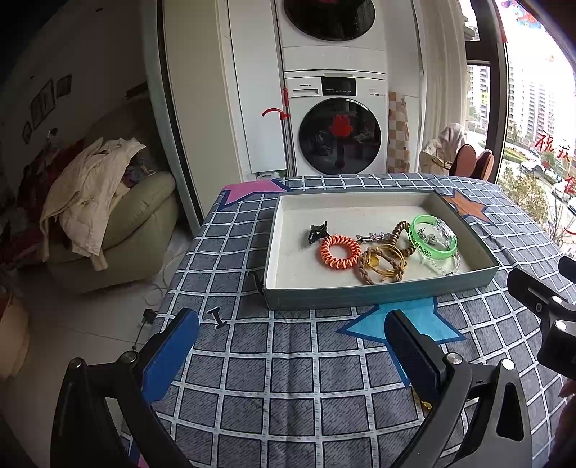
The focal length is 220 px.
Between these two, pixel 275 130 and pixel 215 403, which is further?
pixel 275 130

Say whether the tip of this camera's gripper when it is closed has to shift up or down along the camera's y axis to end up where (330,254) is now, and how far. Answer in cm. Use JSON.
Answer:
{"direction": "up", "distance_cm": 2.4}

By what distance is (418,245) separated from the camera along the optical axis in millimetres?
249

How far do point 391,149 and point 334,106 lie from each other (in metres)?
0.487

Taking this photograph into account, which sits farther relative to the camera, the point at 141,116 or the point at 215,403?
the point at 141,116

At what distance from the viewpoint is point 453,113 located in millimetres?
791

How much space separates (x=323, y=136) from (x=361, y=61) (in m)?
0.525

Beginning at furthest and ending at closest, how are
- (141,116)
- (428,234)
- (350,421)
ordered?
(141,116) → (428,234) → (350,421)

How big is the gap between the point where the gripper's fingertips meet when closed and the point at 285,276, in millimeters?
131

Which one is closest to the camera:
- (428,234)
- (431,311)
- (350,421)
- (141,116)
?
(350,421)

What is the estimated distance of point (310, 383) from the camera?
161 millimetres

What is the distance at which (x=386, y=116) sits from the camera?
1067mm

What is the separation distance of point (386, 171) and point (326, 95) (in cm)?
64.5

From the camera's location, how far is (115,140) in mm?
866

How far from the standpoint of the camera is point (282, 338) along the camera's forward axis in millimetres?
199

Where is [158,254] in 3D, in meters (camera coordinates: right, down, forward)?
(-0.597, 0.036, 0.876)

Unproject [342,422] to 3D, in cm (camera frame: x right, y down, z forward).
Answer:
(4.1, 13.8, 13.1)

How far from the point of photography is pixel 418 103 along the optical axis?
1108 millimetres

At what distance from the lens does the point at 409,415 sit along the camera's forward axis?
0.401ft

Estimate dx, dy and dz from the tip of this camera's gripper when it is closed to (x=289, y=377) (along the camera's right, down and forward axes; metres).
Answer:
(0.000, 0.078, 0.038)

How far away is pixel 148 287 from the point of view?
100.3 centimetres

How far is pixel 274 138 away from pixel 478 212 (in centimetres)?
113.1

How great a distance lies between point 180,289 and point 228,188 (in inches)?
11.82

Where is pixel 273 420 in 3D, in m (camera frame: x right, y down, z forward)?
(-0.013, 0.140, 0.138)

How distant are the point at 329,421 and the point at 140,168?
1.222m

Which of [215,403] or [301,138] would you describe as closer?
[215,403]

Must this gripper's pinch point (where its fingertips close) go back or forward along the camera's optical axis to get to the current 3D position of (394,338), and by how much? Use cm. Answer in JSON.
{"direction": "back", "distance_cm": 4.6}
